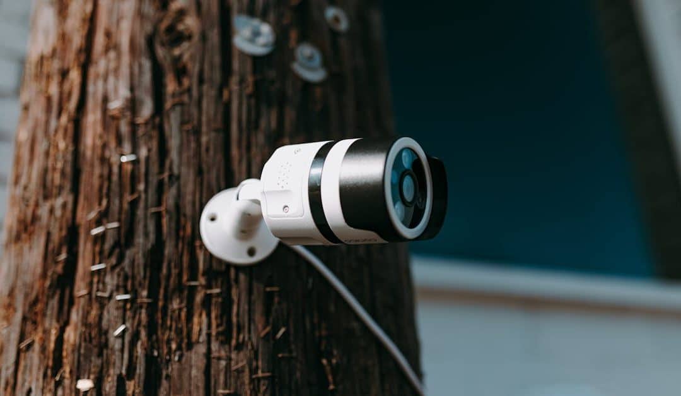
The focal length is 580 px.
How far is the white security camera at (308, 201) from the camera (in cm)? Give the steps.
Edge pixels: (200, 215), (446, 179)
Physical size ≈ 22.3 cm
Apparent size = √((446 − 200)² + (215 − 179)²) = 249 px
Distance = focal length × physical size / apparent size = 580 × 22.3 / 249 = 51.9 cm
